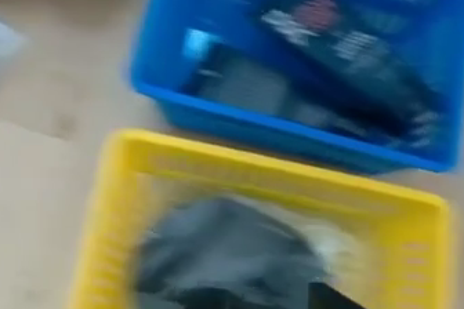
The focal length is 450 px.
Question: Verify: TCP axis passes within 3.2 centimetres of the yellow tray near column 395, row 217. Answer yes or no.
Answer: no

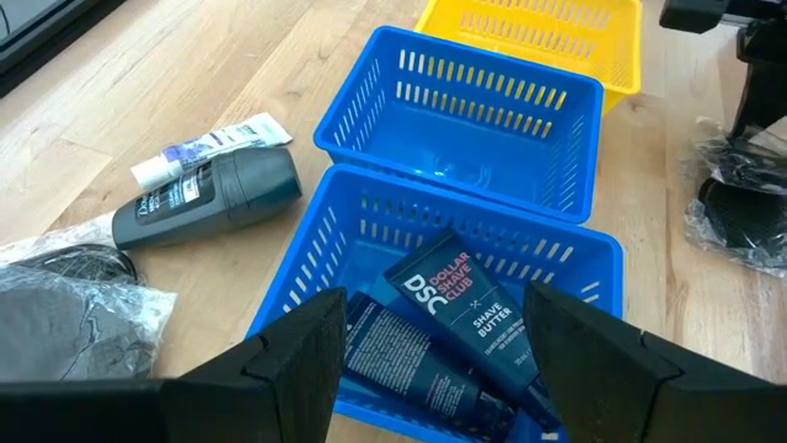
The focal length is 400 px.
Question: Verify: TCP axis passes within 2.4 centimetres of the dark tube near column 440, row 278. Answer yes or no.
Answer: no

